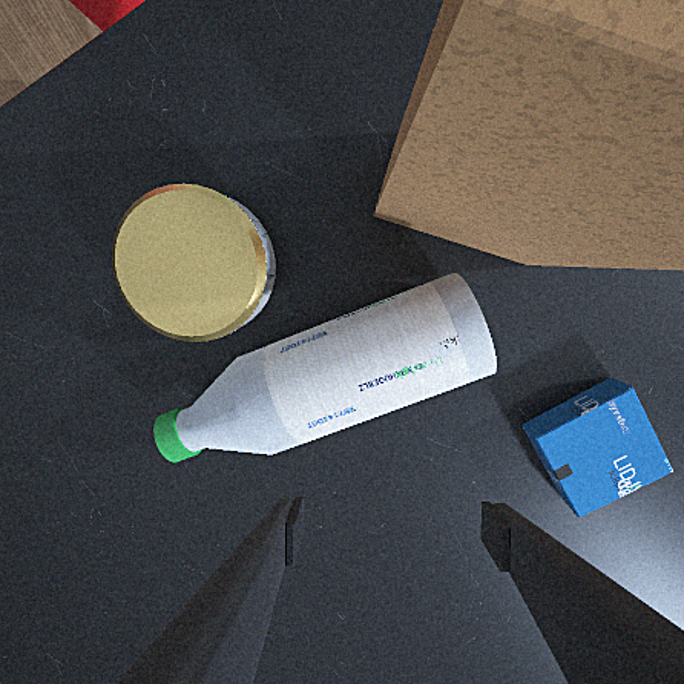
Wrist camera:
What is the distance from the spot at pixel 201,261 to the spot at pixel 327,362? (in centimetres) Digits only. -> 8.8
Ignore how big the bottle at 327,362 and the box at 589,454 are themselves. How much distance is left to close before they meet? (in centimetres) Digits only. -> 5.7
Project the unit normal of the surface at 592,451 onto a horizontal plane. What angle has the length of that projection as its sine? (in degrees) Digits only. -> 0
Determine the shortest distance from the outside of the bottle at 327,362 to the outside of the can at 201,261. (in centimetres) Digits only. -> 1.4
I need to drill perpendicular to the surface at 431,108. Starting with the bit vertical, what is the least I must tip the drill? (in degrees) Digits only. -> 90
